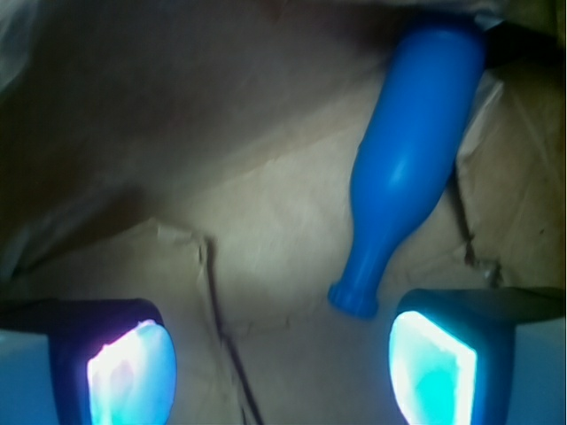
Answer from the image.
What is the distance between the camera and the blue bottle near [416, 151] in centimetres? Number only.
9.4
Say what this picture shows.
A blue bottle-shaped object lies on a creased brown surface, with two glowing gripper fingertips at the bottom of the view.
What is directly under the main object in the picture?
Creased brown paper or cardboard
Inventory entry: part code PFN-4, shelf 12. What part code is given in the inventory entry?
The part code is PFN-4.
Roughly how far is the blue bottle near [416, 151] from the spot at pixel [178, 93] in the actual scene in centimetres? Number only.
8.6
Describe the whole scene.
A smooth blue object shaped like a bottle or bowling pin lies at a slant on brown, creased material that looks like paper or cardboard. Two gripper fingers come in from the lower left and lower right, their tips glowing brightly in pink, blue and cyan. The upper left of the scene is dim.
